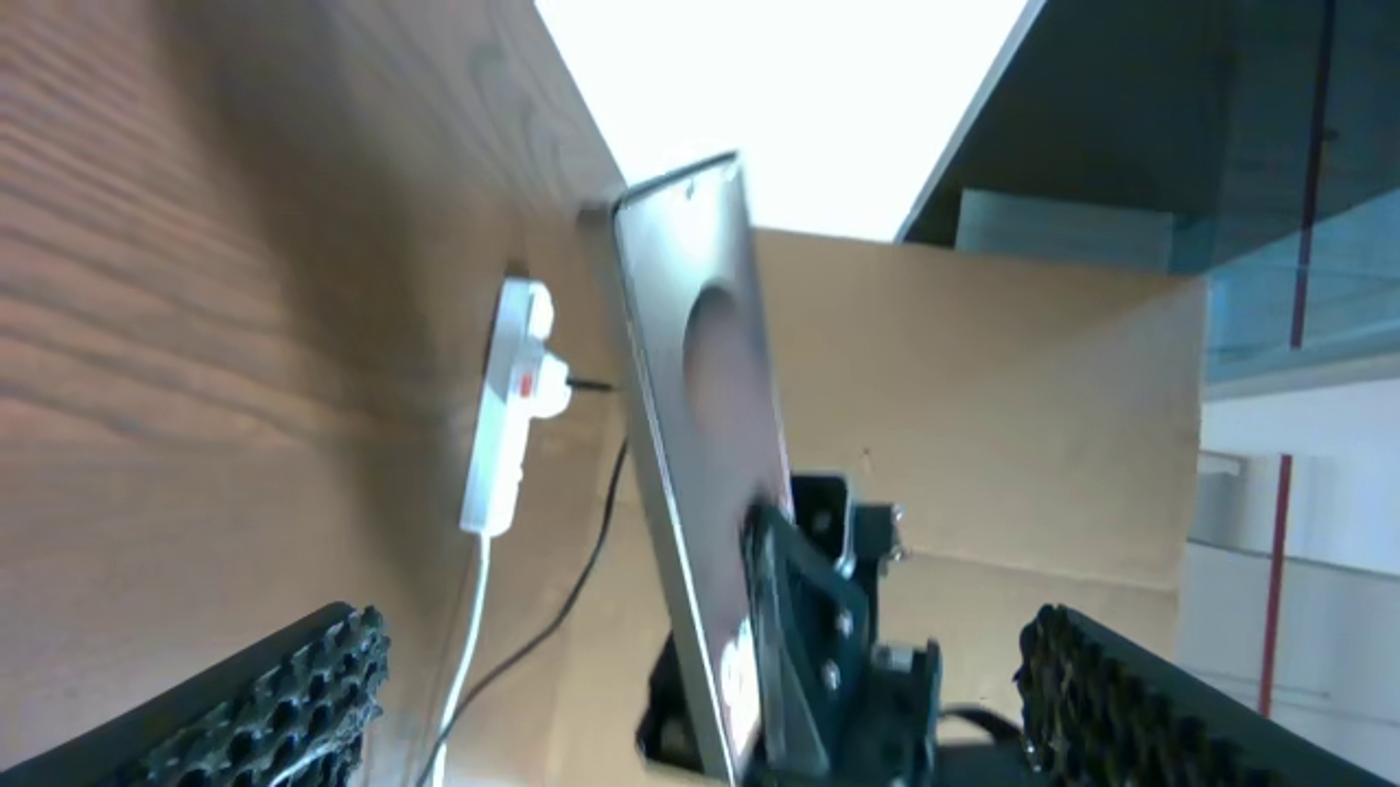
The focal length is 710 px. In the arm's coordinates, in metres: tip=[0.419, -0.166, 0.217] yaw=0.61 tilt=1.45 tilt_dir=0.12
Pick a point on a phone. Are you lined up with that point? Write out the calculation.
Phone: at (668, 237)
Where the gripper would land if it went straight down: left of the picture
Error right in the picture ≈ 0.093 m
Error up in the picture ≈ -0.012 m
Picture right, in the arm's axes = (cos(yaw), sin(yaw)) = (cos(0.61), sin(0.61)) = (0.820, 0.573)
Picture up, in the arm's axes = (-sin(yaw), cos(yaw)) = (-0.573, 0.820)
Move = error right × picture right + error up × picture up = 0.093 × (0.820, 0.573) + (-0.012) × (-0.573, 0.820) = (0.083, 0.043) m
New position = tip + move = (0.419, -0.166) + (0.083, 0.043) = (0.502, -0.123) m
Distance to move = √(0.083² + 0.043²) = 0.093 m
Lined up (within 0.02 m)? 0.093 ≥ 0.02, so no
